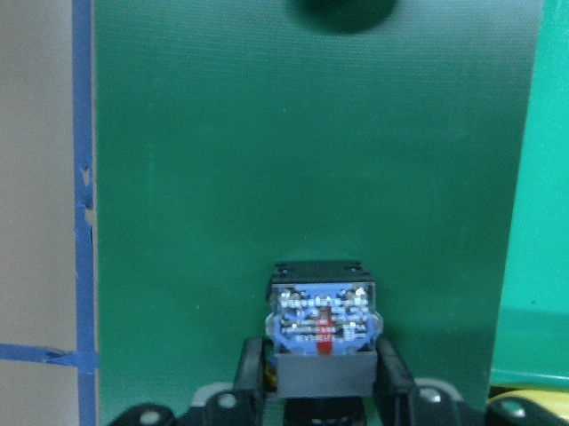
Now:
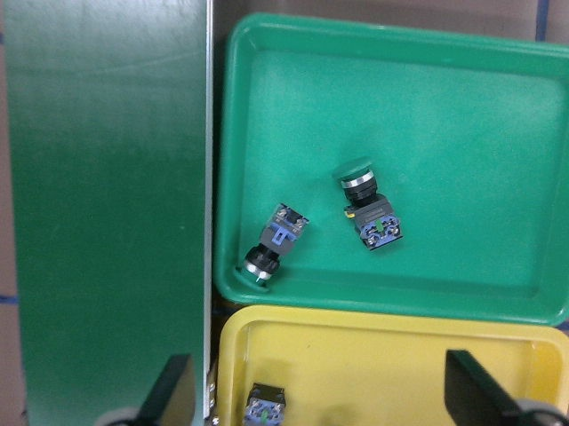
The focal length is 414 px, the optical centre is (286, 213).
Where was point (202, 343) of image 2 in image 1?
out of view
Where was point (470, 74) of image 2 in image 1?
out of view
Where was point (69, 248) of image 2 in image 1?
[214, 291]
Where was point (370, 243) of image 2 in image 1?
out of view
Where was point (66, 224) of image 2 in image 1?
[210, 240]
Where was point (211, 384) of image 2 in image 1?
out of view
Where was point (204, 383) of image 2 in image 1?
out of view
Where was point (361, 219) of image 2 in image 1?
out of view
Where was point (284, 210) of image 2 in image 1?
out of view
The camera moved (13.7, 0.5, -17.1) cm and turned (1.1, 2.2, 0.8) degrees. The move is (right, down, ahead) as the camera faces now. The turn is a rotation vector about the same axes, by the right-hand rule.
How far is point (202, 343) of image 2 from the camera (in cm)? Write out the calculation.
In image 1: out of view, so can't triangulate
Depth by eye ≈ 33.5 cm
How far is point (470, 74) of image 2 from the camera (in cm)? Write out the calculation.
In image 1: out of view, so can't triangulate
Depth by eye ≈ 37.2 cm
